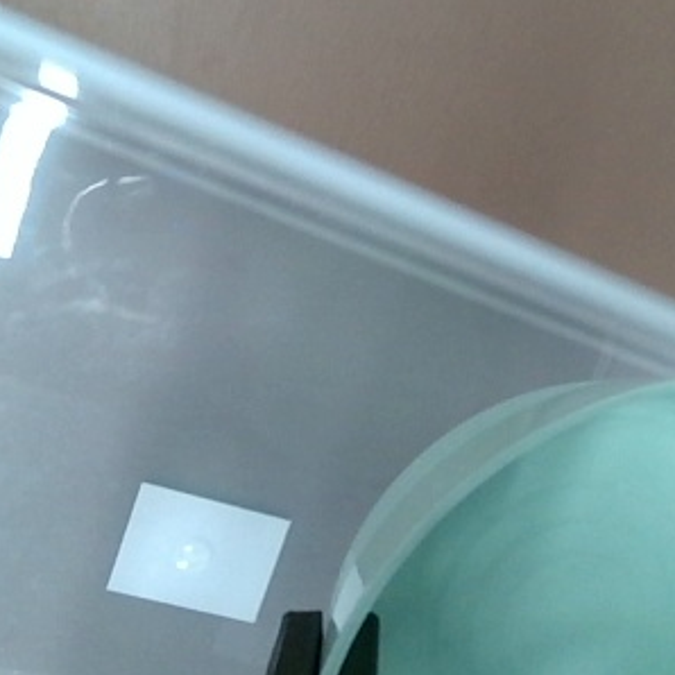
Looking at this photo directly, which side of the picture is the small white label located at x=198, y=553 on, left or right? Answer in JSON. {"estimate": "left"}
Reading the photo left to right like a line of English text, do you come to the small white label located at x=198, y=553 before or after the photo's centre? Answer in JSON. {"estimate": "before"}
